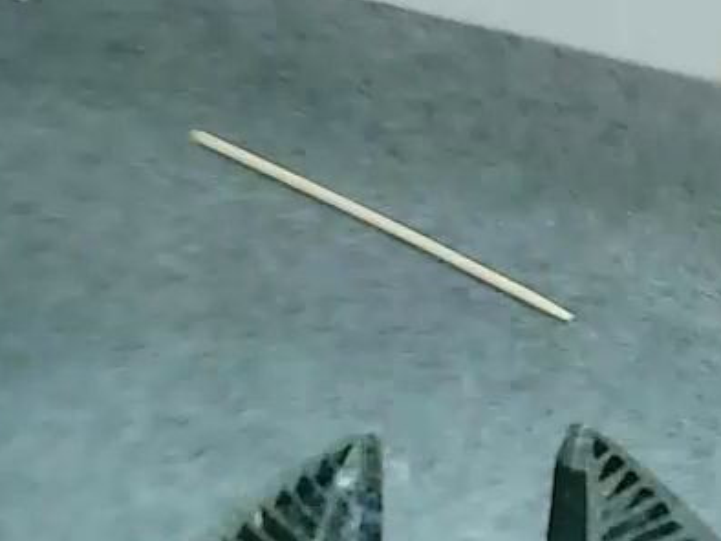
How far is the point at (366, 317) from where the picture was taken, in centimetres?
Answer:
The point at (366, 317) sits about 36.2 centimetres away.
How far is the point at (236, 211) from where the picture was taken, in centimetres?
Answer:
The point at (236, 211) sits about 37.8 centimetres away.
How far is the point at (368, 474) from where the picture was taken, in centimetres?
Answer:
The point at (368, 474) sits about 11.8 centimetres away.
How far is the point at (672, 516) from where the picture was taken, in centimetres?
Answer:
The point at (672, 516) sits about 9.8 centimetres away.
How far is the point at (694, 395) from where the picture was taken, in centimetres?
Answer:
The point at (694, 395) sits about 36.8 centimetres away.
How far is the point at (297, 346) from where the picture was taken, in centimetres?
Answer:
The point at (297, 346) sits about 35.2 centimetres away.
